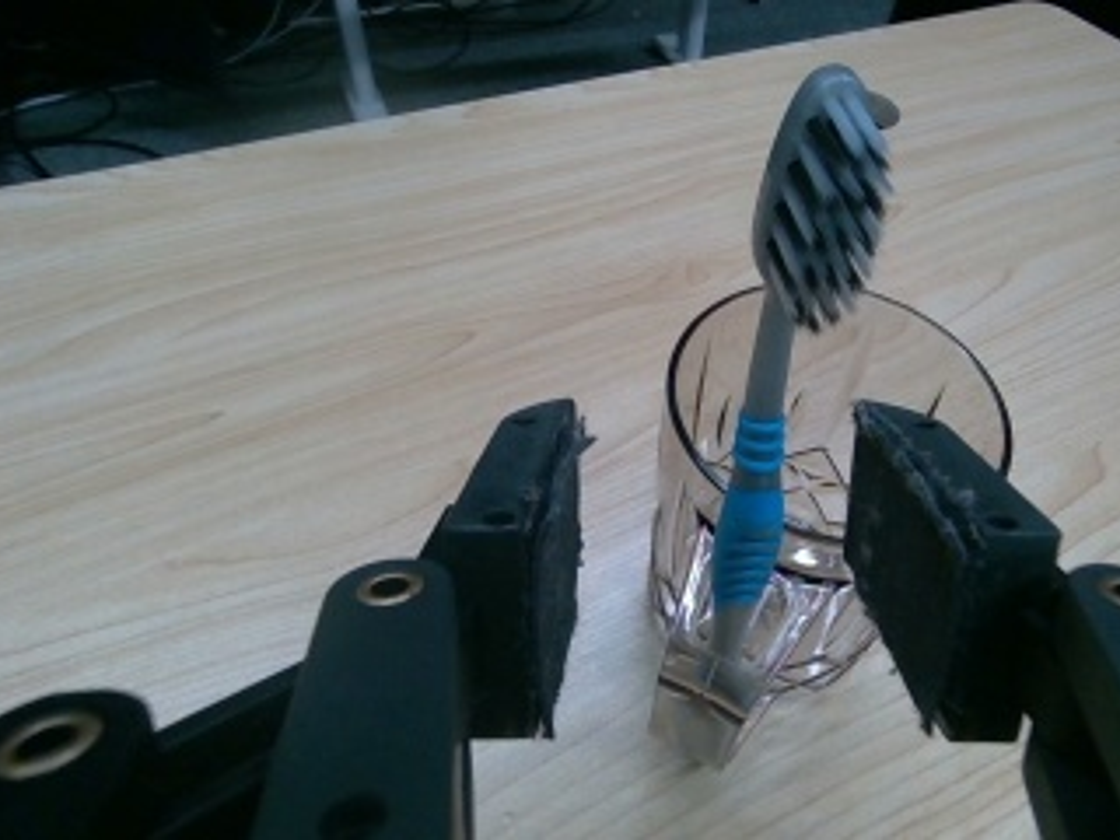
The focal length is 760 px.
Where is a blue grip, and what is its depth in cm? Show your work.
Position in the image: (750, 530)
Edge pixels: (725, 505), (783, 517)
Size in pixels = √((783 − 725)² + (517 − 505)²) = 59 px
True size ≈ 1.1 cm
Distance = focal length × true size / size in pixels = 760 × 1.1 / 59 = 14.2 cm
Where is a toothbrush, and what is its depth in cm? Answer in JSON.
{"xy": [827, 183], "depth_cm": 8.7}
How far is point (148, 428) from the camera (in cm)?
27.1
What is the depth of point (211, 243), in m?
0.335
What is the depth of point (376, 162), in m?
0.382
